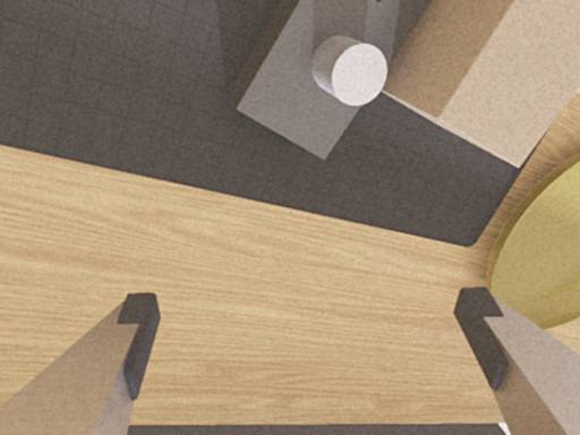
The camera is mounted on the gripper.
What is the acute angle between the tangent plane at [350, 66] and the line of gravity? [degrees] Approximately 90°
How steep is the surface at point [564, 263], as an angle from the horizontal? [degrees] Approximately 0°
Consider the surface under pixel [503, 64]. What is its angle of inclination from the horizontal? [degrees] Approximately 0°
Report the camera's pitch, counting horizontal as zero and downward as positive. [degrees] Approximately 55°
